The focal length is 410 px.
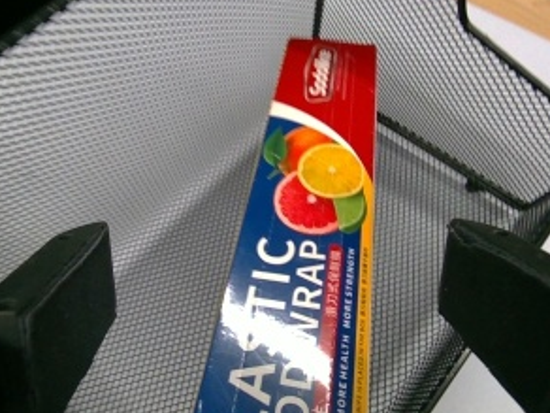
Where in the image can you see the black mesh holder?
[155,136]

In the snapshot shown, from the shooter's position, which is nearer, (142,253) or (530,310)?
(530,310)

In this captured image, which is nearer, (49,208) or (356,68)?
(356,68)

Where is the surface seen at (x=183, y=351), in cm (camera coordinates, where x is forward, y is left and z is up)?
(23.1, 5.3, -8.4)

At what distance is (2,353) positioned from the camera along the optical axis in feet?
0.190

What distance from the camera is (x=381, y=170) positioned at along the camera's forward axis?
0.281 m

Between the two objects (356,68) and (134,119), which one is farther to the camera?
(134,119)

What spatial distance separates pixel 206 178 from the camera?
0.919 ft

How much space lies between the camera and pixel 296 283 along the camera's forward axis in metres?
0.148

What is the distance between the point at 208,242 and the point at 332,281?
5.01 inches

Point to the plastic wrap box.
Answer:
(296,270)

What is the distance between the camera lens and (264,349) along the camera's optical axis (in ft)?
0.447

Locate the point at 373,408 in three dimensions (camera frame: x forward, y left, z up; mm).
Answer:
(219, -52, -107)

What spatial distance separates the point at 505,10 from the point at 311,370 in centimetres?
36.5

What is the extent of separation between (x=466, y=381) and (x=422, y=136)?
0.484 feet

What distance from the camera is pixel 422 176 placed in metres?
0.279

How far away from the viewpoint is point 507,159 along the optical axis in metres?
0.241

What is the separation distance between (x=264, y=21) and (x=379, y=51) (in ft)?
0.330

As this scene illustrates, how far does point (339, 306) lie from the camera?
0.145m
